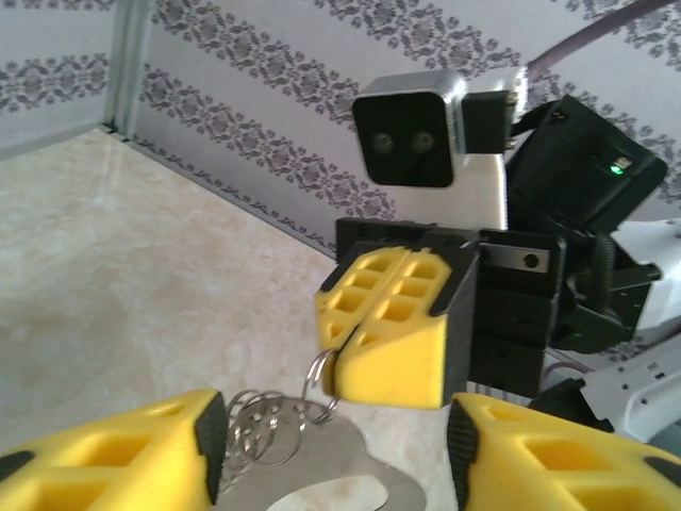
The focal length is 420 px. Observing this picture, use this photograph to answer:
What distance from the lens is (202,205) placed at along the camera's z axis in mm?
642

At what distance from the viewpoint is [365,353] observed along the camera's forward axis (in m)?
0.128

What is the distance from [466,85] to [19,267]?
0.470 meters

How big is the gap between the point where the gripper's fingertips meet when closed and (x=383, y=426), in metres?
0.415

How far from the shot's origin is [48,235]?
477 millimetres

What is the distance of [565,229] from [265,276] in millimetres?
422

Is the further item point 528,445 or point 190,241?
point 190,241

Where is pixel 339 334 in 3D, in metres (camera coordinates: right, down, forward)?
(0.002, 0.025, 0.137)

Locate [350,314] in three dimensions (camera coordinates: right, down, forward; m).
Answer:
(0.006, 0.019, 0.144)

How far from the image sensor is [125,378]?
39.2 cm

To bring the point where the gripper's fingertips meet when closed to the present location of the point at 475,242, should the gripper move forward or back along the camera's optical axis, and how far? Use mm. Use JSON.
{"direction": "forward", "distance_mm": 74}

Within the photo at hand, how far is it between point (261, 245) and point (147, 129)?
34.0 centimetres

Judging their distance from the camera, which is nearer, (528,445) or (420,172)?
(528,445)

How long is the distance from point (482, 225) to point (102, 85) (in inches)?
28.77

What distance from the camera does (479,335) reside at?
0.597 feet

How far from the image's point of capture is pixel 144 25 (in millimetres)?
657

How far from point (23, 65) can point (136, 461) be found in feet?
2.204

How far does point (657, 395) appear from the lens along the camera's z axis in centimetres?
36.9

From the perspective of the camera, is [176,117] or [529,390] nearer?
[529,390]

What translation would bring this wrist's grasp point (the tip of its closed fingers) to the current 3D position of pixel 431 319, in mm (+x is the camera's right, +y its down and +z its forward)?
(30, -15, 39)

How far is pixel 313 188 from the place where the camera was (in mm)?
727

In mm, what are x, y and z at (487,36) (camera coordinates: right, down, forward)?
(205, -295, 550)

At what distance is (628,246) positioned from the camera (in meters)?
0.274

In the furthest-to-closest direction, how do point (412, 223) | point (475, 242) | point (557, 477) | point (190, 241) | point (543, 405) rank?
point (190, 241), point (543, 405), point (412, 223), point (475, 242), point (557, 477)

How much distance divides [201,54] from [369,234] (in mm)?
605

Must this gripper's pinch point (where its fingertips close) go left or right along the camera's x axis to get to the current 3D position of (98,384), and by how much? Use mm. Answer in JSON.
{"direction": "left", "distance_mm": 214}

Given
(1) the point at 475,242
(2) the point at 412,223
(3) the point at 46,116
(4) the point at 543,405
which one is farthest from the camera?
(3) the point at 46,116
